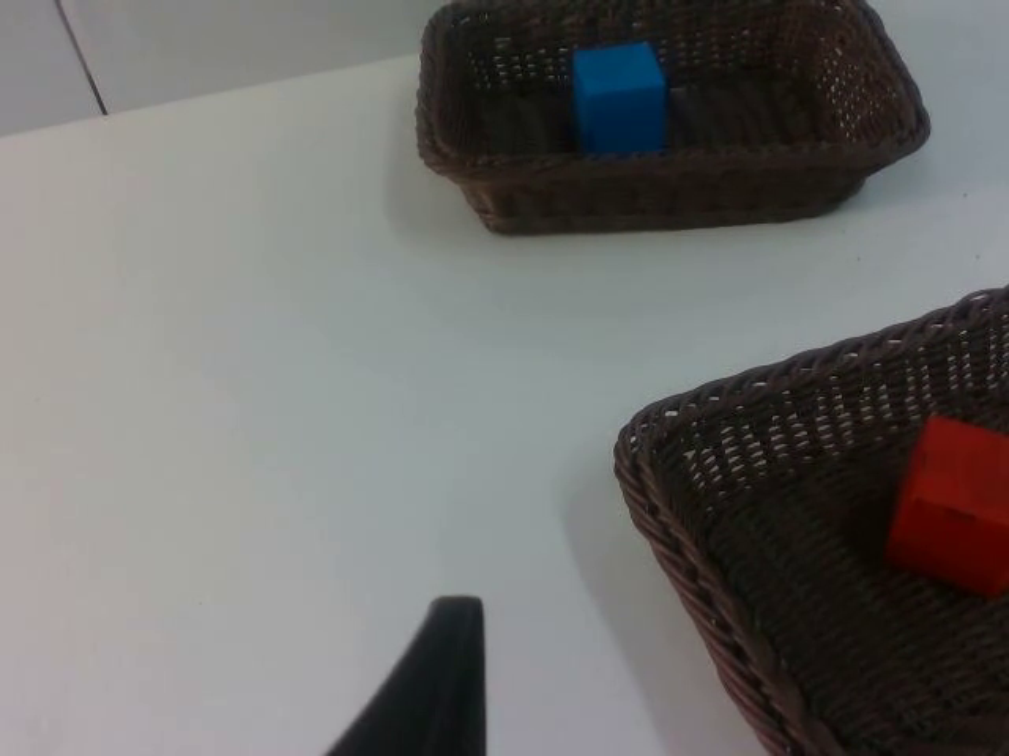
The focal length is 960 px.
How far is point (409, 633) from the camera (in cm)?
43.4
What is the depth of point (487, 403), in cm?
51.9
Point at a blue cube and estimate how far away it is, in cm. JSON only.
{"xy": [618, 79], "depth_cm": 59.1}
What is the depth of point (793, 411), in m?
0.453
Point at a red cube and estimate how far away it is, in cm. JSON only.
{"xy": [951, 523], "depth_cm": 39.8}
